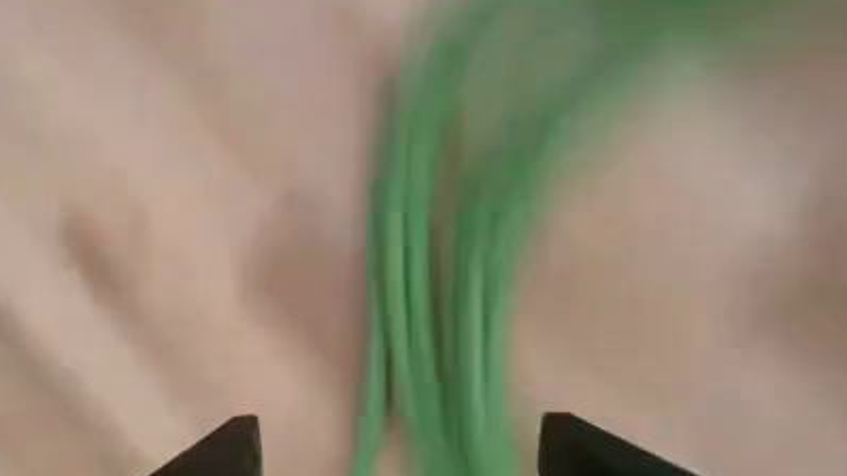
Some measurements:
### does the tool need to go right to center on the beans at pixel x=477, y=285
Yep.

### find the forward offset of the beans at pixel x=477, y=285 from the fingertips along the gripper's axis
~8.8 cm.

